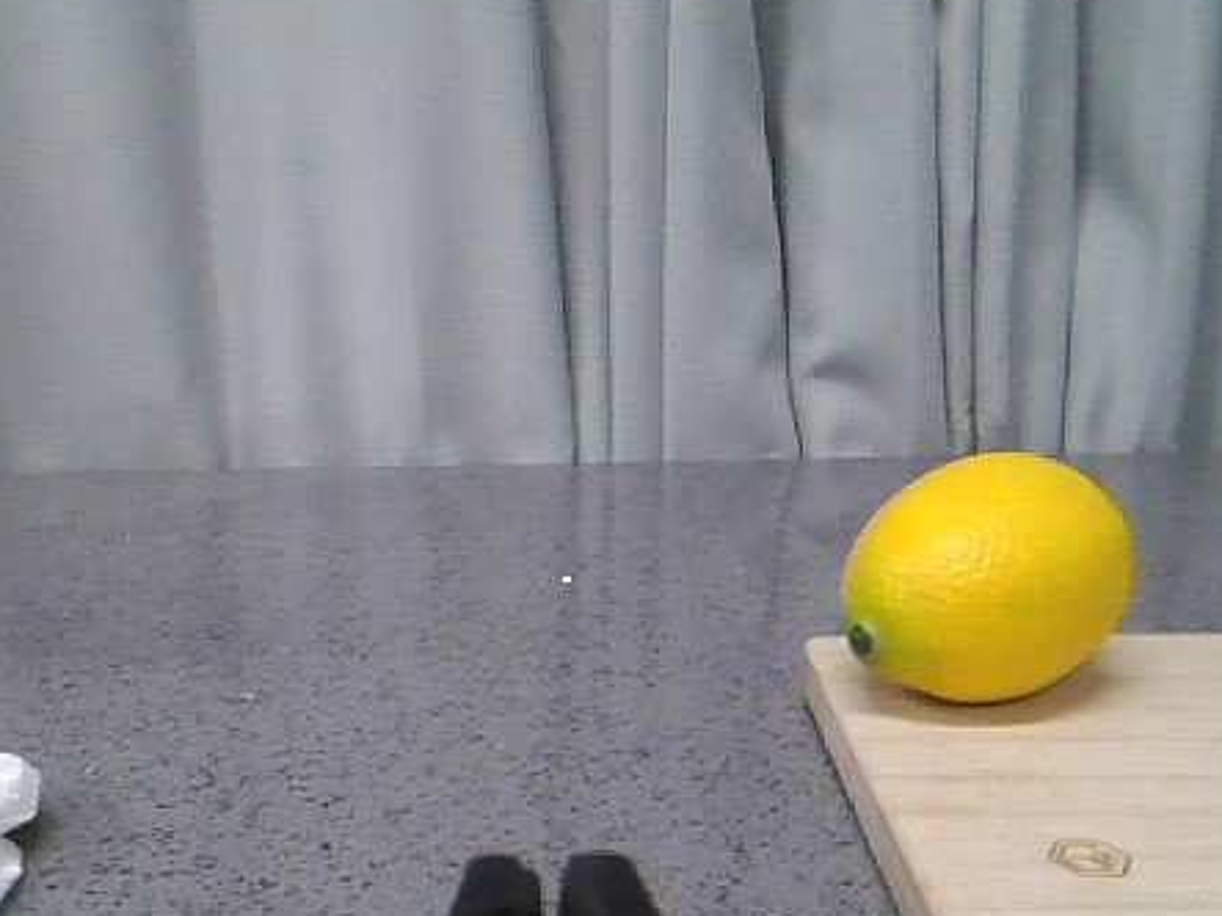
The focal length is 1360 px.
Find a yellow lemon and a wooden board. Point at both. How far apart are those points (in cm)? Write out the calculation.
Yellow lemon: pixel (986, 578), depth ≈ 35.0 cm
Wooden board: pixel (1159, 862), depth ≈ 30.0 cm
Gap across the image ≈ 6.5 cm
Depth gap = 35.0 - 30.0 = 5.0 cm
Total distance = √(gap across the image² + depth gap²) = √(6.5² + 5.0²) = 8.2 cm
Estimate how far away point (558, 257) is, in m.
0.718
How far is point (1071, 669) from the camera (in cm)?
37.5
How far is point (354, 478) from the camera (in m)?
0.714
